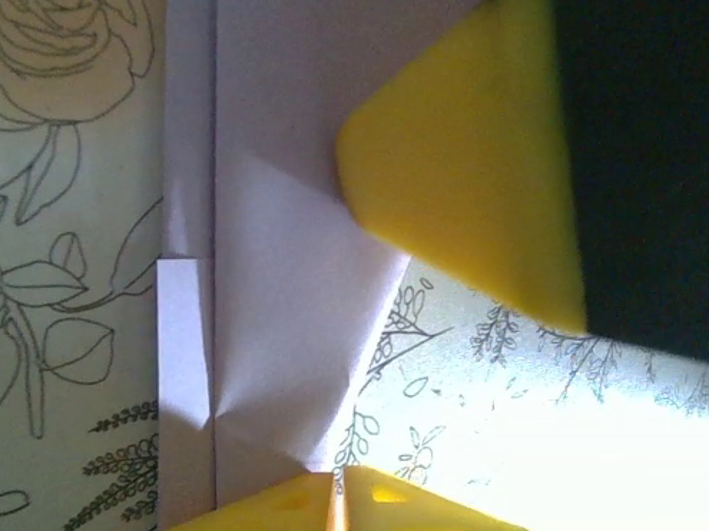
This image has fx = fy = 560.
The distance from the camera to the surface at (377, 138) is 7.2 cm.
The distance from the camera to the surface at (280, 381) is 8.8 cm.
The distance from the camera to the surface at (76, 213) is 7.0 cm.
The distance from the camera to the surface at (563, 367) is 14.2 cm.
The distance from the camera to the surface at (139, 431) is 7.6 cm.
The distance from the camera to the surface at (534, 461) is 13.7 cm.
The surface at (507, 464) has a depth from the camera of 13.0 cm.
